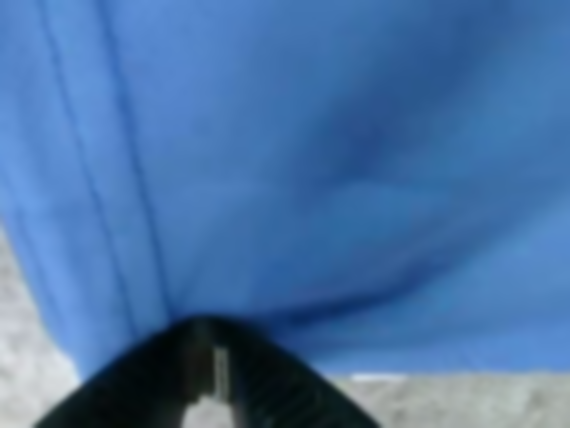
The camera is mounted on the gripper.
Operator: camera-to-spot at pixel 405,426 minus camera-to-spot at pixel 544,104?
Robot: Roughly 5 centimetres.
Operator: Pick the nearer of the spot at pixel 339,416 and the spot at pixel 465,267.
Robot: Closer: the spot at pixel 339,416
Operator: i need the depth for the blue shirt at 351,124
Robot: I'd say 10 centimetres.
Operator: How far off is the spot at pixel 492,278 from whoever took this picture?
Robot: I'd estimate 12 centimetres.
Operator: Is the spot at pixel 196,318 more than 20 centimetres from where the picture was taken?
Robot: No
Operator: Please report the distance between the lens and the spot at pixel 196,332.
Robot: Approximately 11 centimetres.
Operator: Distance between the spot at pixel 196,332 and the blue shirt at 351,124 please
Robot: They're about 5 centimetres apart.
